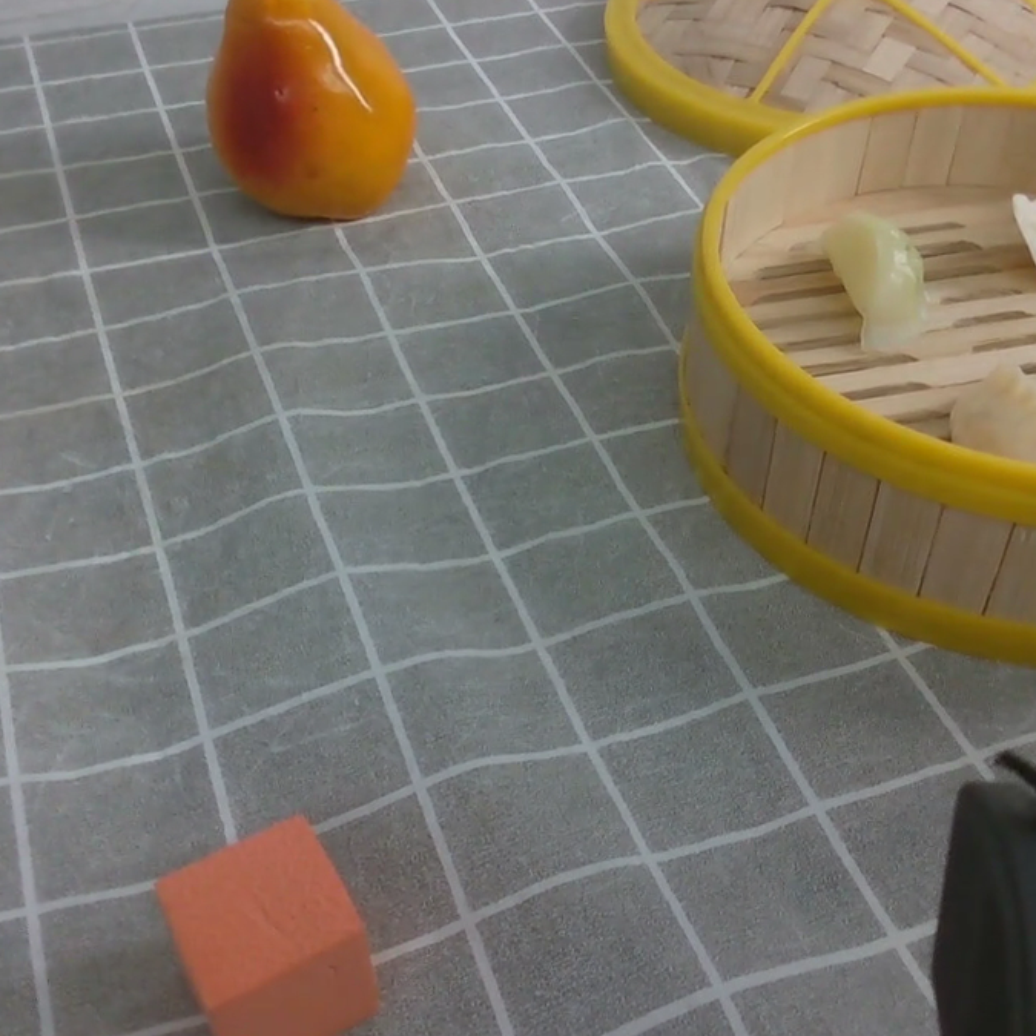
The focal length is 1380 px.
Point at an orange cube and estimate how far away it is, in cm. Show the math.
Pixel: (269, 930)
Edge pixels: (192, 984), (353, 910)
Apparent size = sqrt((353 - 192)^2 + (984 - 910)^2) = 177 px
Physical size: about 3.5 cm
Distance from the camera = focal length * physical size / apparent size = 1380 * 3.5 / 177 = 27.3 cm
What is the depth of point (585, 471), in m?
0.449
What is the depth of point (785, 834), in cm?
35.1
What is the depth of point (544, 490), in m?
0.442
